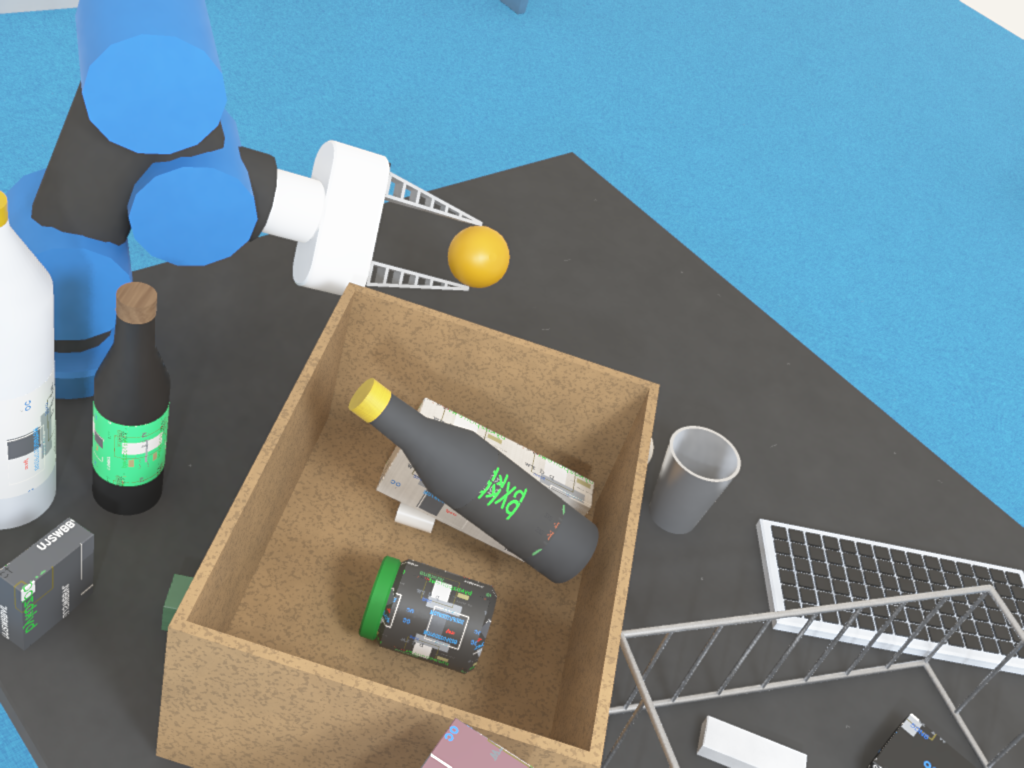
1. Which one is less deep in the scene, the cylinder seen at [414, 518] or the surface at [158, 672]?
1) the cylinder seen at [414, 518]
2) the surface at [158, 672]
2)
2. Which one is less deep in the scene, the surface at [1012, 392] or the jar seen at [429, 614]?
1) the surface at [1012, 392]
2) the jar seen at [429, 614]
2)
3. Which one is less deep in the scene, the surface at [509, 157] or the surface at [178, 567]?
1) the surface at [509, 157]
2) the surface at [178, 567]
2)
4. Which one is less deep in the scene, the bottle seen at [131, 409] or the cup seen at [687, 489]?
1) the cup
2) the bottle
2)
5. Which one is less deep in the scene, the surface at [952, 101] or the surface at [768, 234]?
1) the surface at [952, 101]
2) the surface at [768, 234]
2)
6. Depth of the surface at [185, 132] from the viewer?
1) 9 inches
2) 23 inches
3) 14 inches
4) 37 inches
4)
